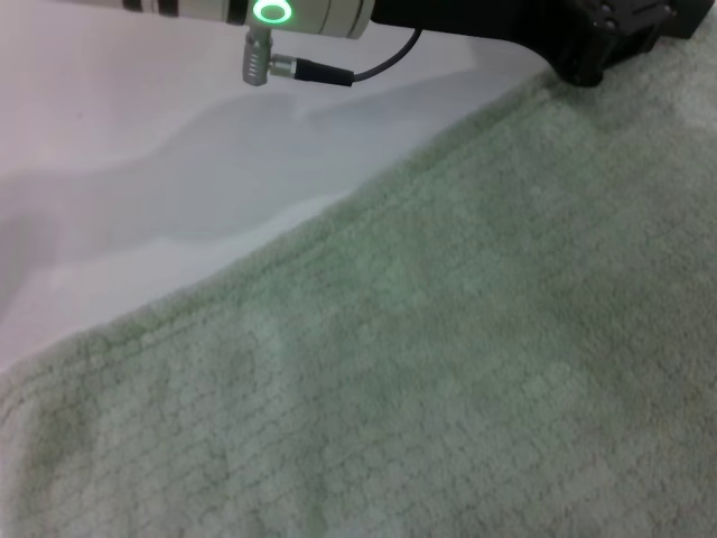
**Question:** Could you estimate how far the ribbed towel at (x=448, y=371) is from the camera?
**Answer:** 24.9 cm

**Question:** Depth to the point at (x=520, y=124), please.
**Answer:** 30.0 cm

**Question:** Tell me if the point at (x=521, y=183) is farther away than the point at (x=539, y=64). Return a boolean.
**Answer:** false

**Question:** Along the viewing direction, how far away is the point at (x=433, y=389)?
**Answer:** 24.7 cm

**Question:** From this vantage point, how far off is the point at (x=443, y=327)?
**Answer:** 25.8 cm

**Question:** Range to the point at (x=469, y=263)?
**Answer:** 27.0 cm

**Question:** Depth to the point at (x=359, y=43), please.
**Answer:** 38.1 cm

